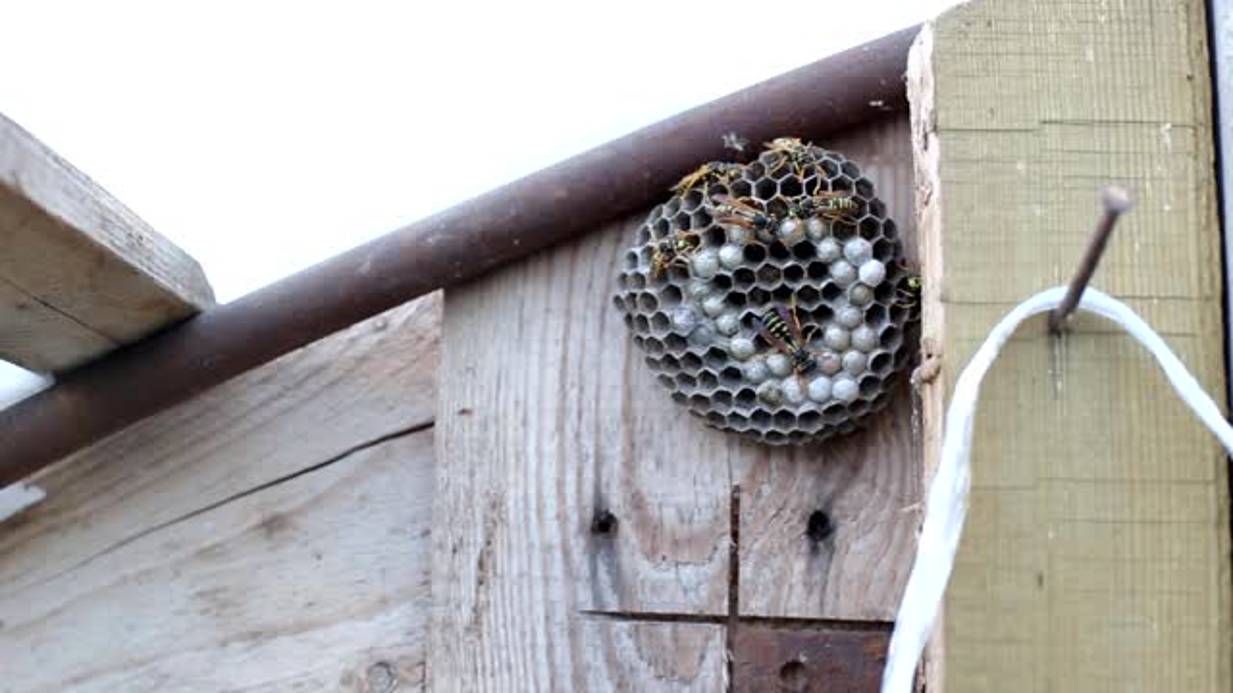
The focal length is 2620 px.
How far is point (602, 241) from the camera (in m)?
0.736
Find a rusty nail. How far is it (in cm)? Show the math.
Location: (1091, 255)
Endpoints: (1054, 333), (1122, 187)
Span in pixels = √((1122 − 1054)² + (333 − 187)²) = 161 px
True span ≈ 3.3 cm
Depth = focal length × true span ÷ span in pixels = 2620 × 3.3 ÷ 161 = 53.7 cm
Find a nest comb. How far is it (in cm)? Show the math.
Location: (761, 278)
Endpoints: (708, 166), (842, 432)
Span in pixels = √((842 − 708)² + (432 − 166)²) = 298 px
True span ≈ 8.0 cm
Depth = focal length × true span ÷ span in pixels = 2620 × 8.0 ÷ 298 = 70.3 cm
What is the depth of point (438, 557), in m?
0.727
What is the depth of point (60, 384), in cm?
74.8
